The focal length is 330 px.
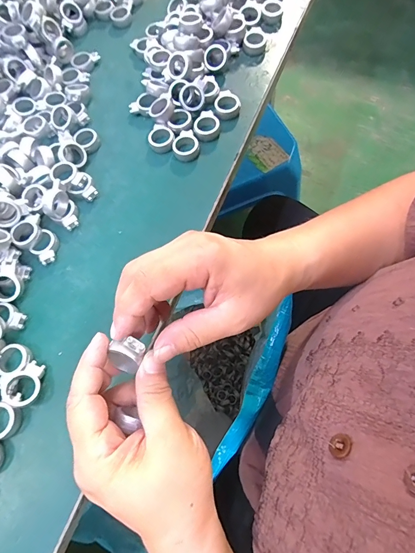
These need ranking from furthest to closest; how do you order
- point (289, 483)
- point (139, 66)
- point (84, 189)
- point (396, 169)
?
point (396, 169)
point (139, 66)
point (84, 189)
point (289, 483)

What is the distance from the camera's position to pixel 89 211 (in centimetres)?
31.7

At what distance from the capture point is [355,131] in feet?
3.953

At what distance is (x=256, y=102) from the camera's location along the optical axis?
346 mm

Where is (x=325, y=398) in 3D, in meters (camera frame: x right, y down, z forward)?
(0.071, 0.074, 0.199)

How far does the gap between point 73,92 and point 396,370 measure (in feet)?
1.283

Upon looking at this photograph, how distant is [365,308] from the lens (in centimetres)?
22.1

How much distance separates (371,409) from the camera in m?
0.178

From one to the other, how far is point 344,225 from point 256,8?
29.8 cm

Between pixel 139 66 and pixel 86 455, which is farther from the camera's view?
pixel 139 66

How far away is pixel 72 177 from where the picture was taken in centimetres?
31.0

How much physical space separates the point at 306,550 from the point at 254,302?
0.128m

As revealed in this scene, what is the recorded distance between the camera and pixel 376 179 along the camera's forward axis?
113.2 cm

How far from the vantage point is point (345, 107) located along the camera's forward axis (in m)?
1.249

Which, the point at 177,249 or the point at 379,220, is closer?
the point at 177,249

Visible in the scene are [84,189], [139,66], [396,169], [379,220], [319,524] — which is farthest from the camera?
[396,169]

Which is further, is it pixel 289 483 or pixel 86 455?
pixel 289 483

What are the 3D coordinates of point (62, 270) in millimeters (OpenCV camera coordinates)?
(-130, -6, 297)

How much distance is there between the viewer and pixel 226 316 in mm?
198

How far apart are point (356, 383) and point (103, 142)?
322mm

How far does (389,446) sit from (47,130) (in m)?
0.394

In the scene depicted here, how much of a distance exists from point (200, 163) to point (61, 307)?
18.6 cm

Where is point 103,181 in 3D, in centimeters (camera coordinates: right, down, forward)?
(-10.3, -9.5, 32.9)
